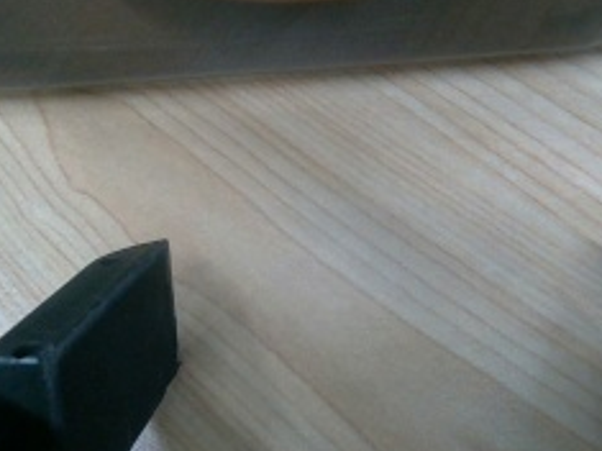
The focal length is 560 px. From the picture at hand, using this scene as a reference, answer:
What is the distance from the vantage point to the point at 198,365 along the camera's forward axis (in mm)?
101

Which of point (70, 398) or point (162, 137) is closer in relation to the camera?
point (70, 398)

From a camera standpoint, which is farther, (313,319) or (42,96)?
(42,96)

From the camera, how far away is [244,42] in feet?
0.39

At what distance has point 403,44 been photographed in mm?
122

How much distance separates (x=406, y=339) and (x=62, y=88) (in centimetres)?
9.8

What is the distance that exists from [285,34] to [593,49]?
0.08m

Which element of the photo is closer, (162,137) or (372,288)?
(372,288)

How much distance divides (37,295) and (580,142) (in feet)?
0.39

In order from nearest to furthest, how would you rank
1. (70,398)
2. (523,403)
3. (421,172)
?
(70,398) < (523,403) < (421,172)

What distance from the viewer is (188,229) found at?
0.379ft

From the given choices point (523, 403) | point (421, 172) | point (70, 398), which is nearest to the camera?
point (70, 398)

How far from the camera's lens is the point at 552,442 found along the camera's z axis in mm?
89

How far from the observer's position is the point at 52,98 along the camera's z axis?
0.446 ft

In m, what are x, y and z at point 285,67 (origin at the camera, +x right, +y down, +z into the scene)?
(-0.003, -0.036, 0.128)

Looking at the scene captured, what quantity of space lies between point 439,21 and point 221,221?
0.201ft

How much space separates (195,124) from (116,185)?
0.073ft

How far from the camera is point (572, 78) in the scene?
129mm

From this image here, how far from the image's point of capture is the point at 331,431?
9.4 cm

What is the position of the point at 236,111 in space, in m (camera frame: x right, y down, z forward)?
(-0.014, -0.026, 0.130)

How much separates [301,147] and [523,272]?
5.4 centimetres

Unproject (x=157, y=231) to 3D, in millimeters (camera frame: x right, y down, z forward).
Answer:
(-29, 1, 116)

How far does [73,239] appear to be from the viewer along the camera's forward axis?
11.7 centimetres
